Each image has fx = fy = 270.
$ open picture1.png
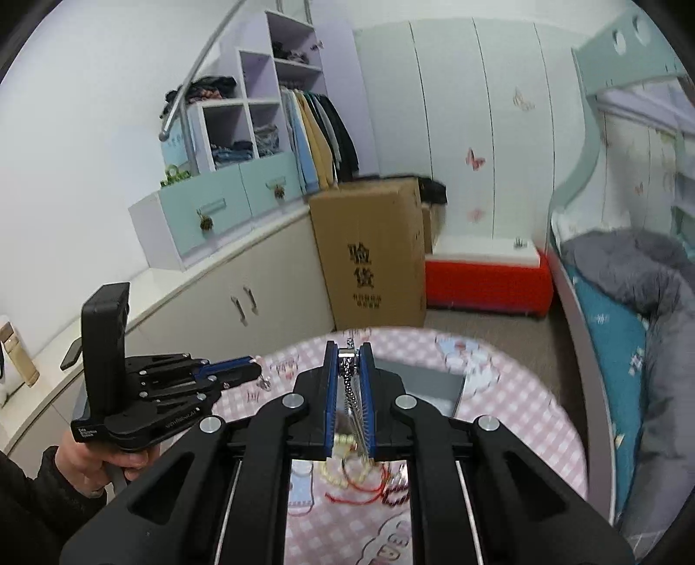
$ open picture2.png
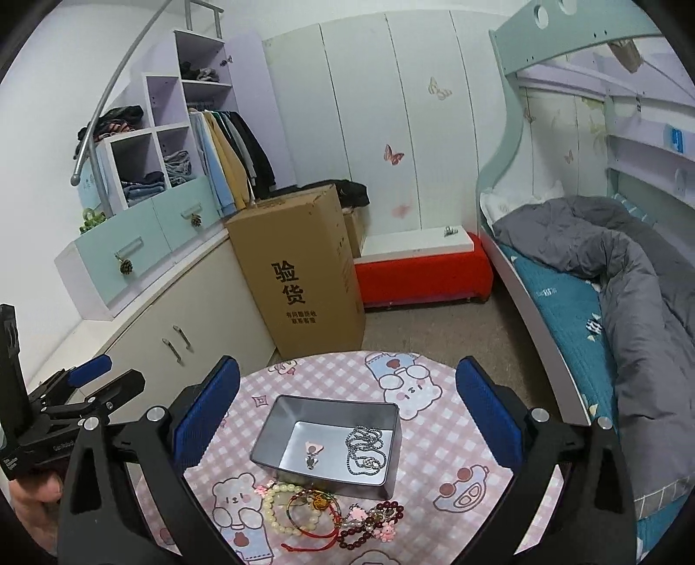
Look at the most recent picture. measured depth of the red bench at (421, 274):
142.1 centimetres
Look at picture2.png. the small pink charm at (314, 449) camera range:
28.5 centimetres
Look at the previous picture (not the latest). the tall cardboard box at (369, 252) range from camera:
116.9 centimetres
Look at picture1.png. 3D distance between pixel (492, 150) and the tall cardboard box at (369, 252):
99.8 centimetres
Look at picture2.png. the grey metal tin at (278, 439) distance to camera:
27.7 centimetres
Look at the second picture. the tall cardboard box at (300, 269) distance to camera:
111.7 centimetres
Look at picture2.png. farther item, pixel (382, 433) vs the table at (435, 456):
Pixel (382, 433)
